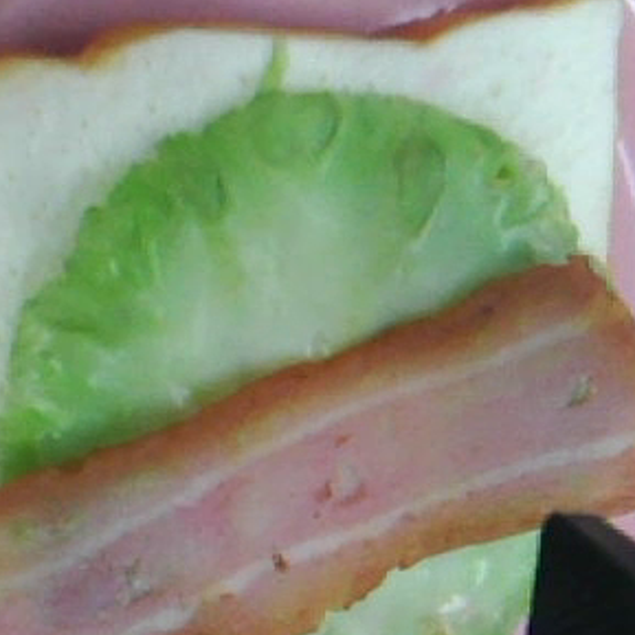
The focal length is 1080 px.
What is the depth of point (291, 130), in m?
0.175
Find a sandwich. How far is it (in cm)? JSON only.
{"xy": [260, 339], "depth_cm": 17.9}
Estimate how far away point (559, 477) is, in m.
0.193
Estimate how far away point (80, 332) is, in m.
0.172
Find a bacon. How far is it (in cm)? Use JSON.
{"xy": [128, 574], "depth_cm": 17.5}
